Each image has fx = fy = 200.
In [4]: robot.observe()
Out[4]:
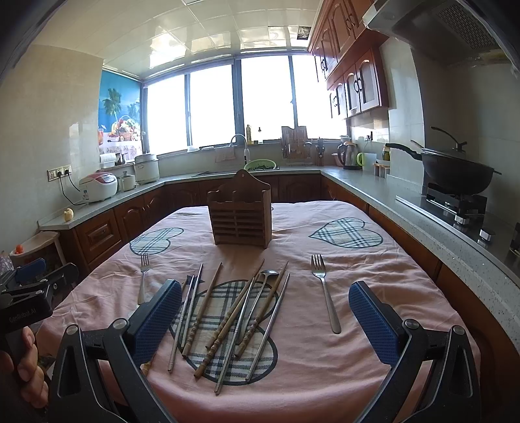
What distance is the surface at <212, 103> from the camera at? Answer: 2.29 metres
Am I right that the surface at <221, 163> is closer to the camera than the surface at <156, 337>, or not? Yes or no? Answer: no
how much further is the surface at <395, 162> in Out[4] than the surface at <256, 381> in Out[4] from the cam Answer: 0.89 metres
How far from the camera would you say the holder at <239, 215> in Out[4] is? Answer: 0.46 metres
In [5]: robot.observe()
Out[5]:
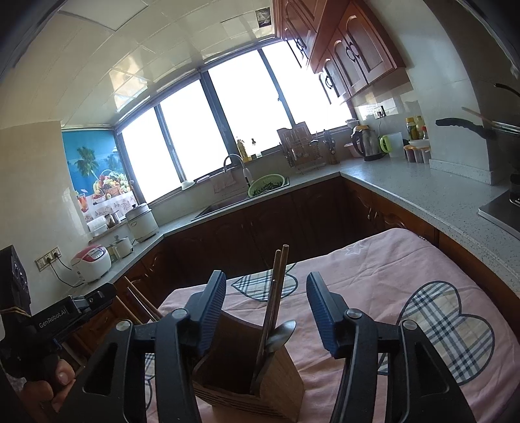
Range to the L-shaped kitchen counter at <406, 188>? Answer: 0.55 metres
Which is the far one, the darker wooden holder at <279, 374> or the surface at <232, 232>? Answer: the surface at <232, 232>
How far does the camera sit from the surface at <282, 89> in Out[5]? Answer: 2.00 metres
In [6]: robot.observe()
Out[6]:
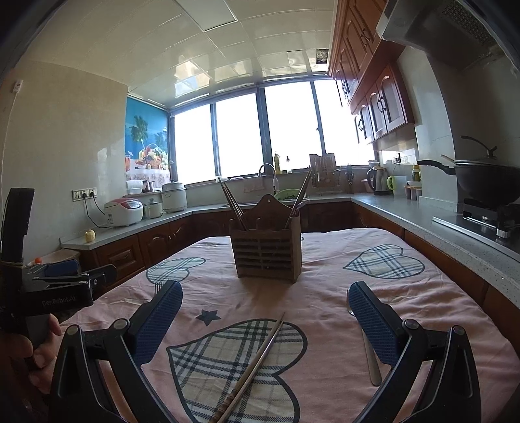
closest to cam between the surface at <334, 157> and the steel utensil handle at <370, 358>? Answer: the steel utensil handle at <370, 358>
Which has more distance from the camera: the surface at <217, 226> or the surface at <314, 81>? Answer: the surface at <314, 81>
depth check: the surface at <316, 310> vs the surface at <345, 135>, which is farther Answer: the surface at <345, 135>
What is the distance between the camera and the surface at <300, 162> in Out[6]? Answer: 2.54 metres
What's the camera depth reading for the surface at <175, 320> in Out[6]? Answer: 0.30 metres
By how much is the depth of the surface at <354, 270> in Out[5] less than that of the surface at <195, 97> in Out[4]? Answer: 1.83 metres
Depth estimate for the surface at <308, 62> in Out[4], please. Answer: 2.10 metres
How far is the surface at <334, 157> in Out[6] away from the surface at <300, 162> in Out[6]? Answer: 0.47 metres
